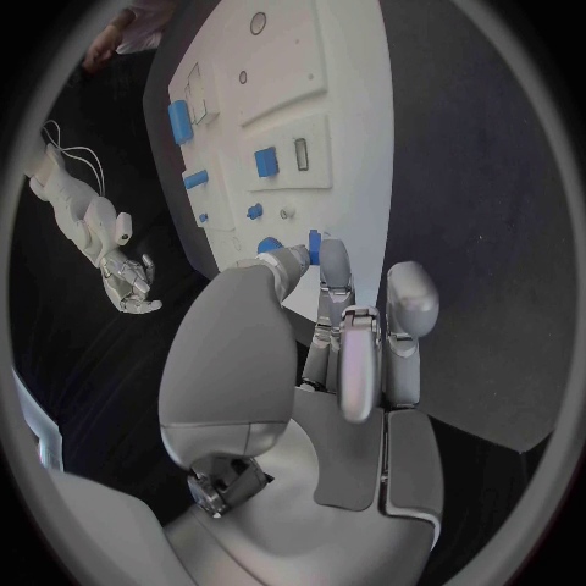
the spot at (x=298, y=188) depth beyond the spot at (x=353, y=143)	52 millimeters
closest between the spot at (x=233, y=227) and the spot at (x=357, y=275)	the spot at (x=357, y=275)
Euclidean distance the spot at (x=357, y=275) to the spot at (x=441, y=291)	87 millimeters
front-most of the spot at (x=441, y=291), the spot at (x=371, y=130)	the spot at (x=371, y=130)
